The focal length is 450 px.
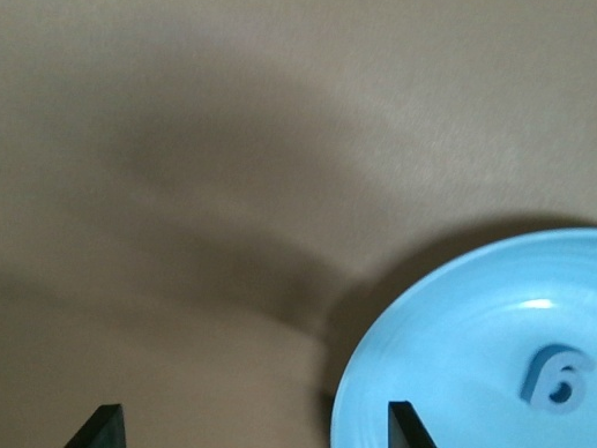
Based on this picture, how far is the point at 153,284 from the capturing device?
0.222 m

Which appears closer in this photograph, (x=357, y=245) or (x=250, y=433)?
(x=357, y=245)

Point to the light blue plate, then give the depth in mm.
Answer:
(457, 348), 211 mm

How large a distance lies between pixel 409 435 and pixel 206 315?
0.420ft

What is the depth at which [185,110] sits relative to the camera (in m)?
0.205

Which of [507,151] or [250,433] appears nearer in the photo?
[507,151]

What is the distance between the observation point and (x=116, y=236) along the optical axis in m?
0.218

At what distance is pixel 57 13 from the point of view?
0.659 ft

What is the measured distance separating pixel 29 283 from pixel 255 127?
0.143m

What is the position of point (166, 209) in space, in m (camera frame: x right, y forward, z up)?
(-0.064, 0.214, 0.007)

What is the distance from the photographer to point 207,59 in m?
0.201

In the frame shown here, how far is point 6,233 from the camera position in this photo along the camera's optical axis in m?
0.222

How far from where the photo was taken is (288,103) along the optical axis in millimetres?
202

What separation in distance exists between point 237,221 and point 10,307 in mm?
133

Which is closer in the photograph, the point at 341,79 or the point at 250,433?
the point at 341,79

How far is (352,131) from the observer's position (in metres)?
0.202

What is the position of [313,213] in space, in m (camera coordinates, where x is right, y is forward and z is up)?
(0.007, 0.210, 0.005)

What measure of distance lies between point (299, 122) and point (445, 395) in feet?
0.487
